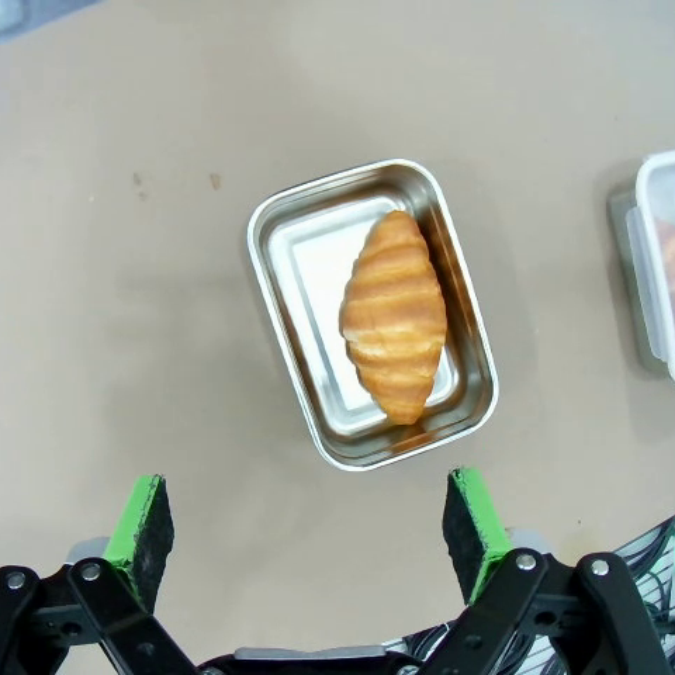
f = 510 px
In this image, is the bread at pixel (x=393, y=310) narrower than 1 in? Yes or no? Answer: no
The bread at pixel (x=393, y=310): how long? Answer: roughly 5.0 in
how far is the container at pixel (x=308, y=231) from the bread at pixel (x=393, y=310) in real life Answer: roughly 3.4 in
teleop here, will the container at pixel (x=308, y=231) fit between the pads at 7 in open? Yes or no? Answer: yes
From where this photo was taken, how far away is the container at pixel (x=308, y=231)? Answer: roughly 14.0 in
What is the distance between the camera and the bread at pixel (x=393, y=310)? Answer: roughly 12.7 in
